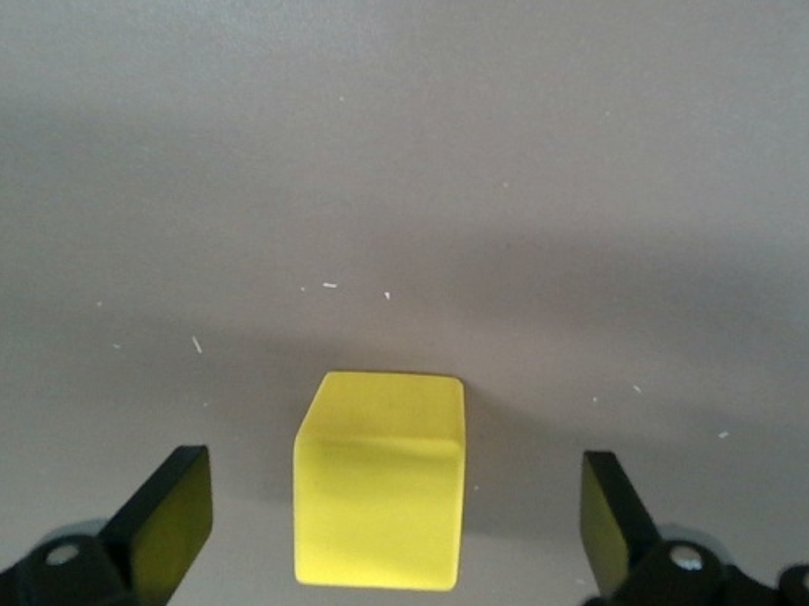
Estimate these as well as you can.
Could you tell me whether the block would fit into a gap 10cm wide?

Yes.

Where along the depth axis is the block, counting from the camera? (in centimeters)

16.4cm.

